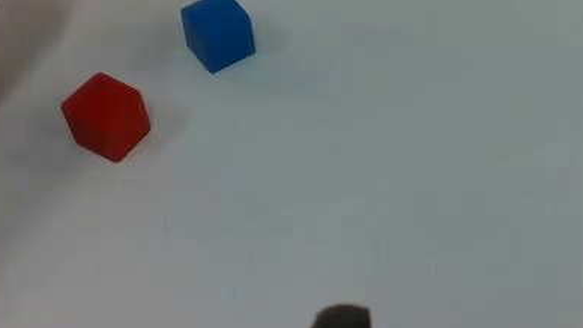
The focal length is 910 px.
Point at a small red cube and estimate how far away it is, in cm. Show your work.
Pixel: (107, 116)
Edges: (79, 89), (136, 145)
Size in the image = sqrt((136 - 79)^2 + (145 - 89)^2) = 80 px
True size: about 4.0 cm
Distance from the camera = focal length * true size / size in the image = 910 * 4.0 / 80 = 45.5 cm
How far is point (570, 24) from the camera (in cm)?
55.2
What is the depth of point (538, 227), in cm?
45.7
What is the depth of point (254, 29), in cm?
54.0
